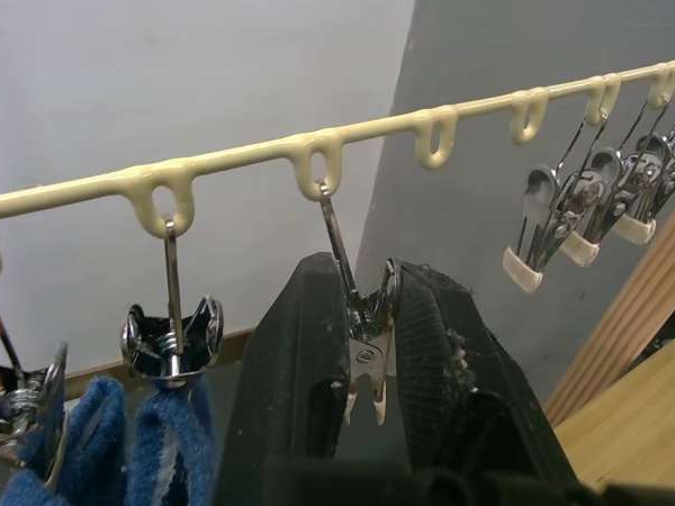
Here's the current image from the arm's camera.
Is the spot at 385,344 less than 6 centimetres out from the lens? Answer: No.
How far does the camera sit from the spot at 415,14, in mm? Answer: 848
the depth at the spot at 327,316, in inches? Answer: 3
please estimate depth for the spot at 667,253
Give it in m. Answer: 0.41
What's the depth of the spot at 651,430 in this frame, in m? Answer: 0.33
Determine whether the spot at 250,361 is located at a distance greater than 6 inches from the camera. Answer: No.
